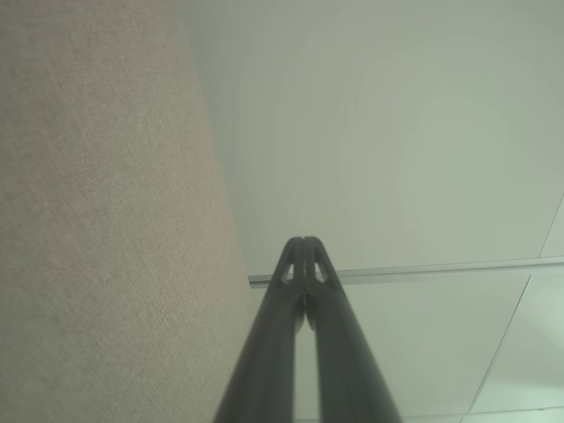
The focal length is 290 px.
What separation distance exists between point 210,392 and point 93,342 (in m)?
0.191

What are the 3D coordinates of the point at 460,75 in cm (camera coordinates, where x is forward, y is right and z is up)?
(47.4, 31.0, 23.8)

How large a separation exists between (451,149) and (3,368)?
0.629m

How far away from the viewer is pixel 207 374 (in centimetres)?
31.6

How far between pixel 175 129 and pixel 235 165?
12.13 inches

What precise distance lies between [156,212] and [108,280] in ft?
0.247

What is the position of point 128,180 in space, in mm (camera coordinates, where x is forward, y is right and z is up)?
(224, -113, 23)

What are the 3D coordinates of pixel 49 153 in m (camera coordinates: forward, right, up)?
(0.163, -0.124, 0.031)

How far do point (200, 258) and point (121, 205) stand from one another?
0.129 meters

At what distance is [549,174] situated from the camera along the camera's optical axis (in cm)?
52.2

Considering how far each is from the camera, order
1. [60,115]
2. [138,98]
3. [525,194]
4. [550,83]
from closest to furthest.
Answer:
[60,115] < [138,98] < [550,83] < [525,194]

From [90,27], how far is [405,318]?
2.767 feet

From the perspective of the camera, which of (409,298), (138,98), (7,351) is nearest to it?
(7,351)

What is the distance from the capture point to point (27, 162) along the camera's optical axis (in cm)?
15.0

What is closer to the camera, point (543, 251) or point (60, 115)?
point (60, 115)

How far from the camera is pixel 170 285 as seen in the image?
263mm

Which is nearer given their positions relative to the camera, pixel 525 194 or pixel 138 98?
pixel 138 98

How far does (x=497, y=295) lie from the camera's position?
0.687 m

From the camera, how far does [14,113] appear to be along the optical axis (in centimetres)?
14.5

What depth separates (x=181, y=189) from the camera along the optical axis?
1.001 feet

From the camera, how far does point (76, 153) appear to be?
18.0cm

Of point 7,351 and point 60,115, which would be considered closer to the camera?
point 7,351

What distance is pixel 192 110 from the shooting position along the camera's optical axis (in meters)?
0.354
